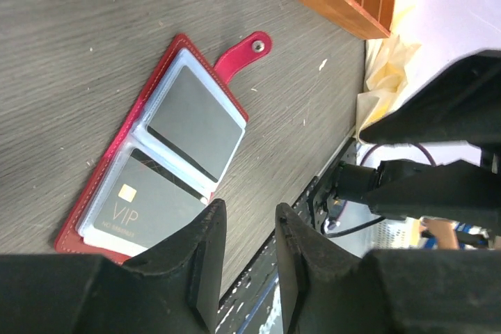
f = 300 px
How much farther forward along the gripper's axis is the red cover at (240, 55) than the fingertips? Answer in a sentence. Measured along the approach axis, the fingertips are short of the red cover by 5.8 in.
If we only count the gripper's forward direction, how far is the black VIP card at (152, 204) from the fingertips? Answer in a sentence. The forward distance from the fingertips along the tool axis to the black VIP card at (152, 204) is 1.2 in.
How far left/right must the TCP travel to sit in line with the black VIP card at (152, 204)? Answer in a sentence. Compared with the fingertips, the black VIP card at (152, 204) sits off to the side by 2.6 in left.
What lateral offset separates the red cover from the gripper's fingertips? Answer in a sentence. In the left-right direction, the red cover is displaced from the claw by 0.3 in left.
